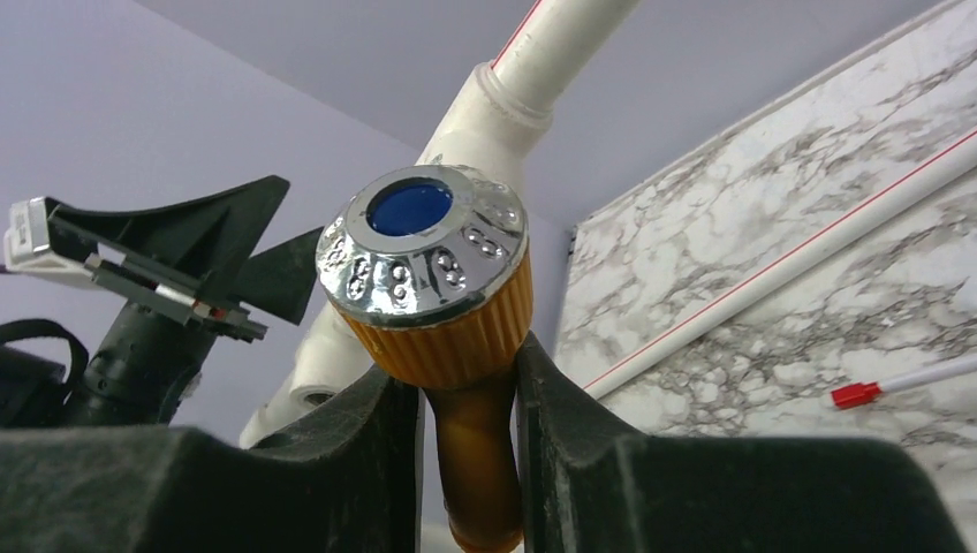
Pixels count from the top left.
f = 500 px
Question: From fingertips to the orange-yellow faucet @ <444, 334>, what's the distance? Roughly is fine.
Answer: 0.06 m.

